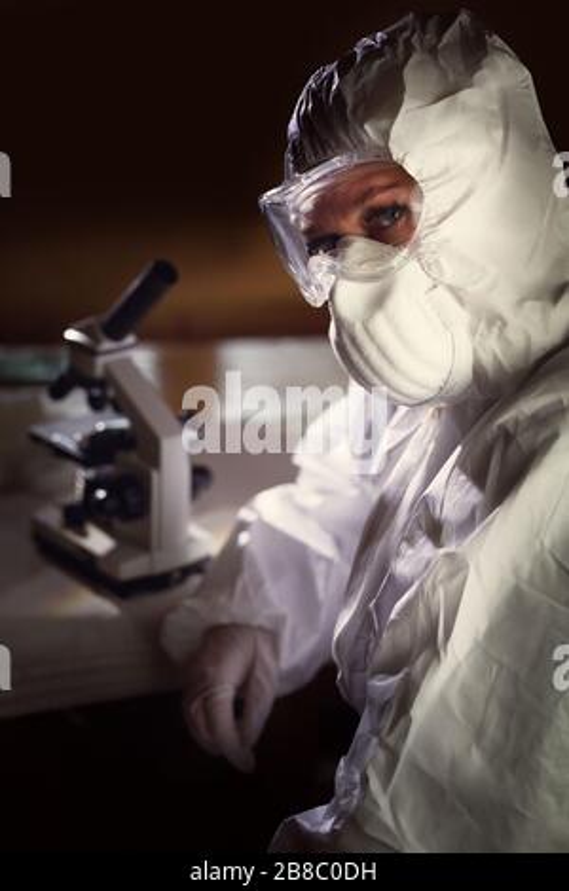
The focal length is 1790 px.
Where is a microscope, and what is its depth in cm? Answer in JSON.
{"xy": [120, 457], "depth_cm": 180.2}
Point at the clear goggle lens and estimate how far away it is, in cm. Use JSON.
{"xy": [323, 205], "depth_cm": 142.5}
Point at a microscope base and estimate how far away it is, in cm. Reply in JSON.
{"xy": [118, 556], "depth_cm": 176.3}
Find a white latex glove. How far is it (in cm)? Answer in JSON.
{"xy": [232, 690], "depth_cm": 163.5}
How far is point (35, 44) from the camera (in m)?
2.15
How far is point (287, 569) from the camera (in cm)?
168.6
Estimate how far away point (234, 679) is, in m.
1.64
